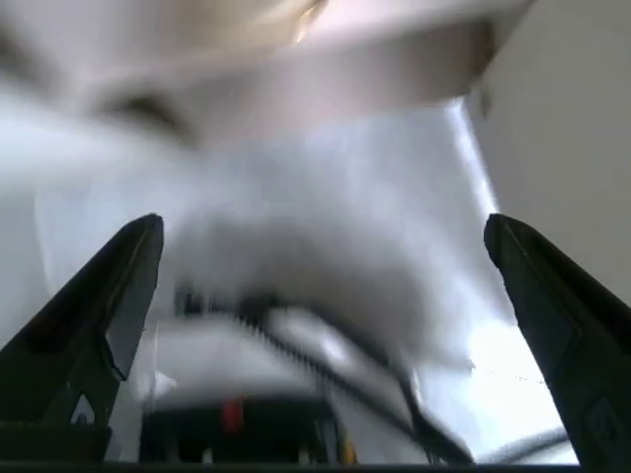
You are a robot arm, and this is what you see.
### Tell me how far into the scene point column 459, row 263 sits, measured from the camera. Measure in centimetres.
73.2

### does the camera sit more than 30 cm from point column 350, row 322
yep

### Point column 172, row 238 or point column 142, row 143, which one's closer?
point column 142, row 143

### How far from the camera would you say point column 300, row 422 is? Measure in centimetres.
54.0

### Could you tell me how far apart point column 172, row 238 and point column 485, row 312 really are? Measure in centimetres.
57.9

